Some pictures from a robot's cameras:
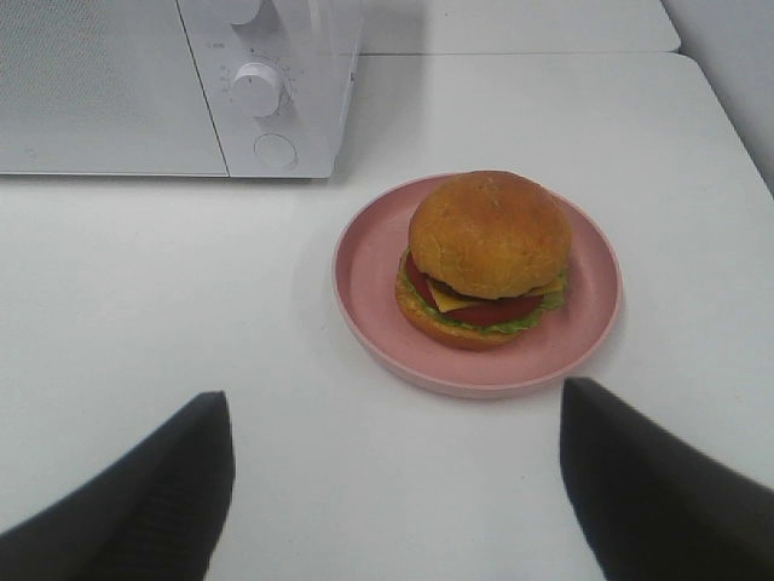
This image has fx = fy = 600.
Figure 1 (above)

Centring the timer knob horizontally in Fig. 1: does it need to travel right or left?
right
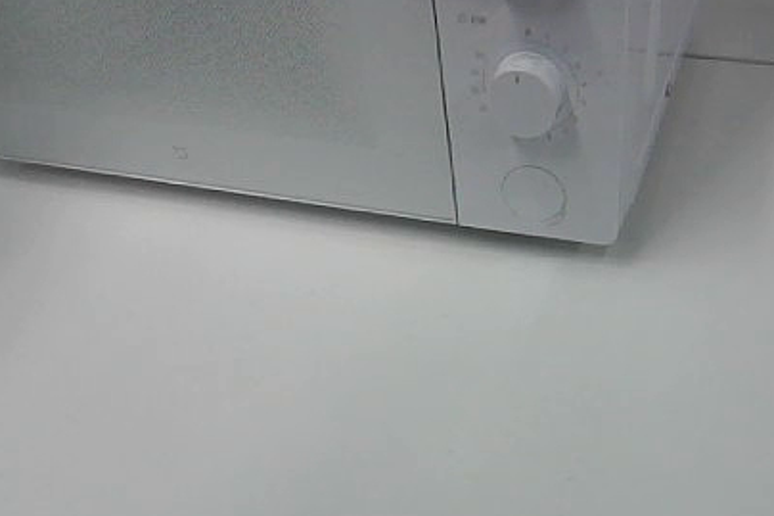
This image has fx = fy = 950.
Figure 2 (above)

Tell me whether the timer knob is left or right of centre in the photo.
right
